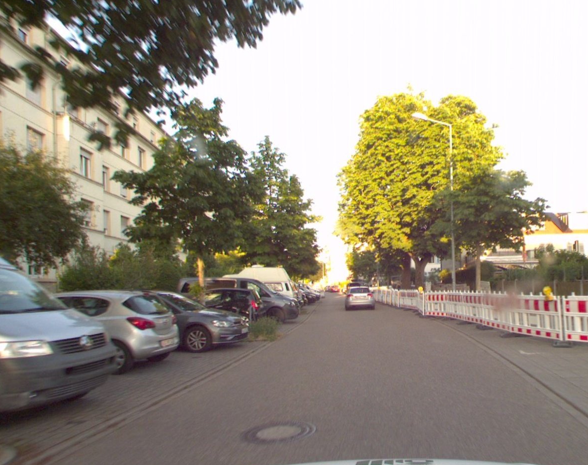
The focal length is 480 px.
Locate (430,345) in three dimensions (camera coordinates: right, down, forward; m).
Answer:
(3.14, 2.50, 10.36)

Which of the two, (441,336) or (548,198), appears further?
(548,198)

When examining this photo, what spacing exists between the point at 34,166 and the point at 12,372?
42.3 ft

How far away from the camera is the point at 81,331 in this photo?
6.36 m

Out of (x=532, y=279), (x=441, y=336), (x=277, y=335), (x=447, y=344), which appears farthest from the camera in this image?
(x=532, y=279)

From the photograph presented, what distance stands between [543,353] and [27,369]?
8183 mm

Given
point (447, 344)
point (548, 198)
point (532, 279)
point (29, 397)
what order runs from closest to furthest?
point (29, 397) → point (447, 344) → point (548, 198) → point (532, 279)

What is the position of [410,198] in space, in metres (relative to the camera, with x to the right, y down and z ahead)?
(9.31, -2.65, 36.69)

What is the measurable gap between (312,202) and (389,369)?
2073 cm

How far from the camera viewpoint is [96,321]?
6810 millimetres

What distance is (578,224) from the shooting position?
1871 inches

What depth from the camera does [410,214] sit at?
111ft

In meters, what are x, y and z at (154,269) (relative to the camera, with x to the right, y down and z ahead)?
(-7.66, 2.20, 30.15)

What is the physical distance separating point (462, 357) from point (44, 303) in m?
6.71

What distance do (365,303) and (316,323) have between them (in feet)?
30.8

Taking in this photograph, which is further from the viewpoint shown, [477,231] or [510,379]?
[477,231]

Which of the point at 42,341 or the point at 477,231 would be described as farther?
the point at 477,231

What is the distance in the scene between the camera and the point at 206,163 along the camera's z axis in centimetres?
1434

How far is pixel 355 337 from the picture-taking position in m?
12.5

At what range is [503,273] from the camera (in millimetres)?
30293

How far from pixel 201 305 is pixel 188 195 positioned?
10.9 ft

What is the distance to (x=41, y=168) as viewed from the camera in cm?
1667

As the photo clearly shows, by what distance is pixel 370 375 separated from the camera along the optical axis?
7216 millimetres
